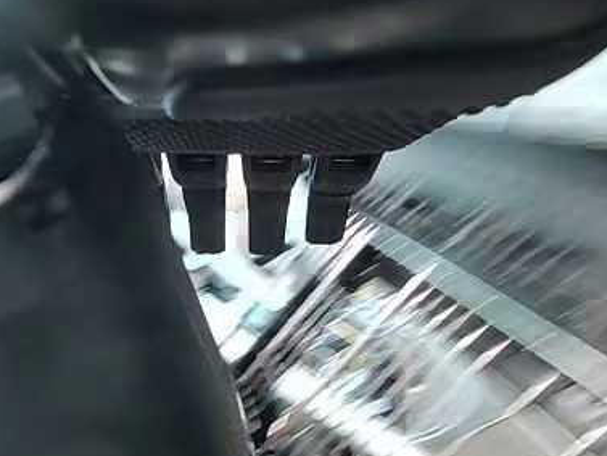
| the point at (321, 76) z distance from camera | 55mm. |
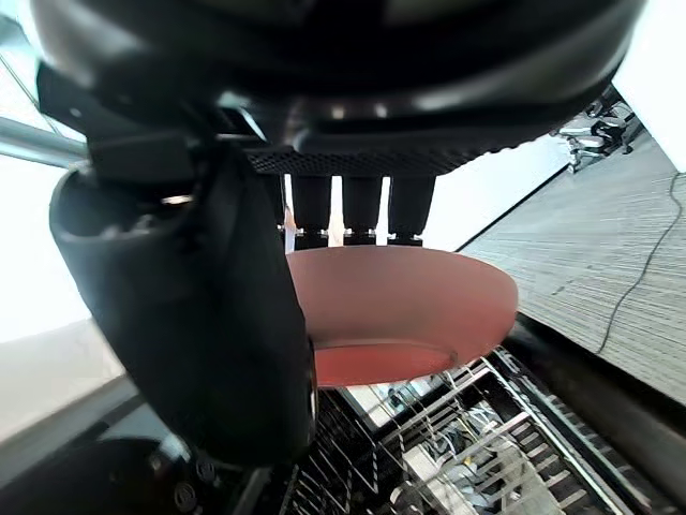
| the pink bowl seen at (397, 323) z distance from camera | 105mm. |
